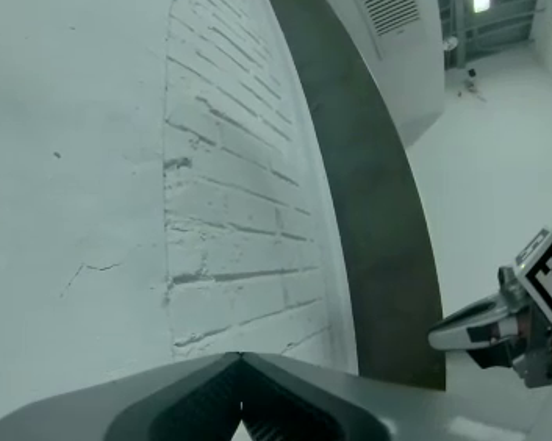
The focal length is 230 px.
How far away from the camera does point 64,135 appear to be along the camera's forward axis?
5.97 inches

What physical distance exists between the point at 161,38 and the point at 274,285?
0.411 meters

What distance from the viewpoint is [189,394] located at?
6.3 centimetres

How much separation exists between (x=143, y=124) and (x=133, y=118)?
1.2 cm

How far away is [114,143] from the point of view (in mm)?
193

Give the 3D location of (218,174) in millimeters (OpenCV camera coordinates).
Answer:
(-77, -63, 309)

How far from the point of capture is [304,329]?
0.382 m

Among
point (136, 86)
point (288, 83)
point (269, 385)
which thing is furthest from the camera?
point (288, 83)

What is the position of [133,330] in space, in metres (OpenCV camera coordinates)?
(-0.116, 0.090, 0.160)

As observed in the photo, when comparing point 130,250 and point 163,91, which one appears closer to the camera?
point 130,250

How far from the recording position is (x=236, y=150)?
36.1cm

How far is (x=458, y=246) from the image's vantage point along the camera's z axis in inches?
69.07

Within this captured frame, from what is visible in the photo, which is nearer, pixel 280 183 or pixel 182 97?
pixel 182 97

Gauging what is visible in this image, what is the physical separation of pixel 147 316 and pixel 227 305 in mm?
99

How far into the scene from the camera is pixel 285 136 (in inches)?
20.97

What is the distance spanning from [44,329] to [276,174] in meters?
0.409

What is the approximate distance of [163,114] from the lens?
25.4cm

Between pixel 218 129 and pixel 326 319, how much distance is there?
1.354 feet

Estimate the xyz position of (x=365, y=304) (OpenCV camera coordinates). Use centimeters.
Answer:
(23.8, 21.6, 58.4)

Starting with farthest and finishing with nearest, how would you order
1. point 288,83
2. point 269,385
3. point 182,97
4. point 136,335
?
point 288,83
point 182,97
point 136,335
point 269,385

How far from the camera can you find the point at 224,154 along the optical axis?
0.334m

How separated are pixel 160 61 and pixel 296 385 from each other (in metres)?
0.376

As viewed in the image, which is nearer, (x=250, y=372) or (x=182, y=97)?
(x=250, y=372)
